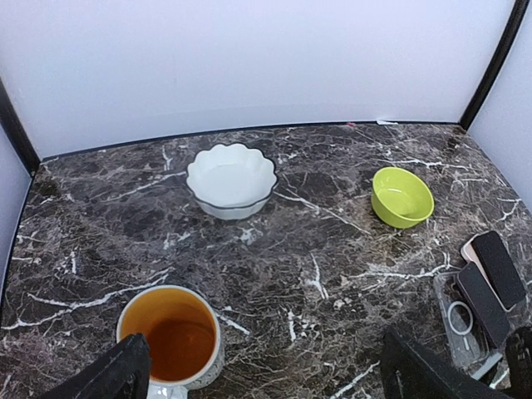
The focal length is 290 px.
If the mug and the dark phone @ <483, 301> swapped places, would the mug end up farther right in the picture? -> Yes.
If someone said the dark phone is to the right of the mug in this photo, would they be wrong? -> No.
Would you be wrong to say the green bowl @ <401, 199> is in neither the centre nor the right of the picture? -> Yes.
